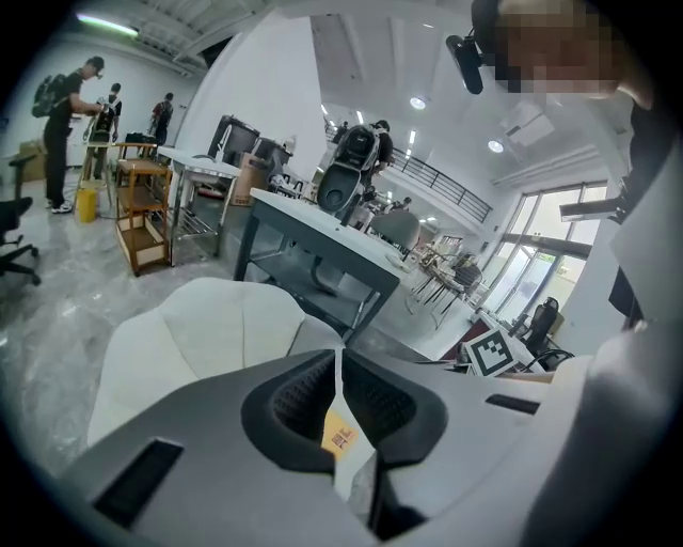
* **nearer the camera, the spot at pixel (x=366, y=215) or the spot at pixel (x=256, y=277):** the spot at pixel (x=256, y=277)
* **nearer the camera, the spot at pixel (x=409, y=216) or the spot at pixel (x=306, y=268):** the spot at pixel (x=306, y=268)
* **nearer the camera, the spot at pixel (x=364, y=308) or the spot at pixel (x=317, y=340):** the spot at pixel (x=317, y=340)
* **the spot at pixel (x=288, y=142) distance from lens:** 2.863 m
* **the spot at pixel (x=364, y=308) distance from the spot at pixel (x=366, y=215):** 1.309 m
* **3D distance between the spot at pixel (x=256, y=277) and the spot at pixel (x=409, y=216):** 1.232 m
